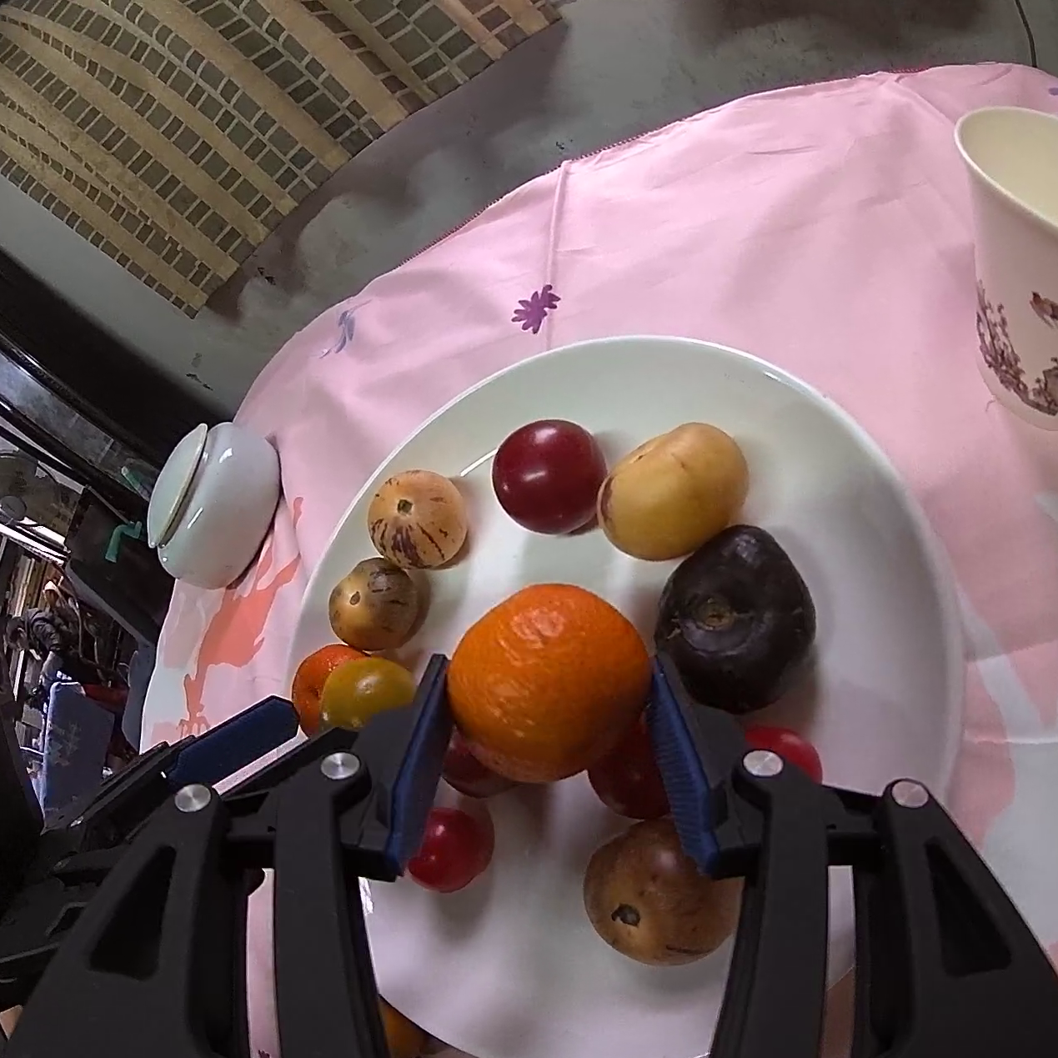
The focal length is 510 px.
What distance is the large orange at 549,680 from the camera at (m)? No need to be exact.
0.10m
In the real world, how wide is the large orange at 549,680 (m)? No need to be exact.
0.04m
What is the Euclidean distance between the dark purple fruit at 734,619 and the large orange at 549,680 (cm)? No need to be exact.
5cm
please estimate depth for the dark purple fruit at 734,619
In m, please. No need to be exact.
0.12m
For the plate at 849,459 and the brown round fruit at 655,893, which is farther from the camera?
the plate
